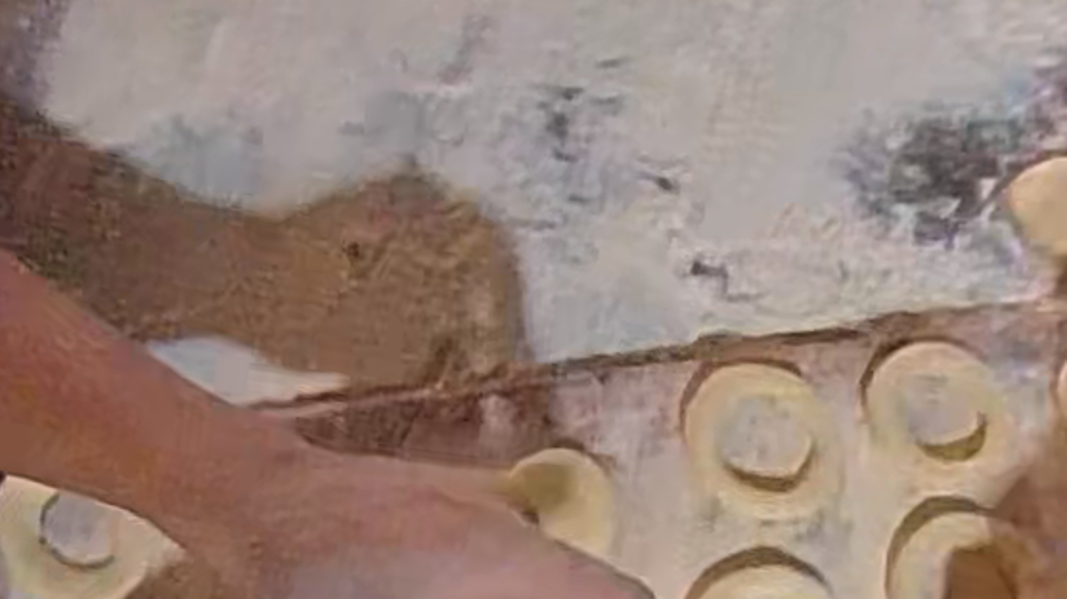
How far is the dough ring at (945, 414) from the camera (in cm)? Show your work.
Edge pixels: (862, 407), (1008, 408)
True size: about 6.1 cm
Size in the image = sqrt((1008 - 862)^2 + (408 - 407)^2) = 146 px
Focal length: about 1290 px
Distance = focal length * true size / size in the image = 1290 * 6.1 / 146 = 53.9 cm
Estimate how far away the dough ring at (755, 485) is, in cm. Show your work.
Edge pixels: (759, 362), (759, 520)
True size: about 6.6 cm
Size in the image = 520 - 362 = 158 px
Distance = focal length * true size / size in the image = 1290 * 6.6 / 158 = 53.9 cm
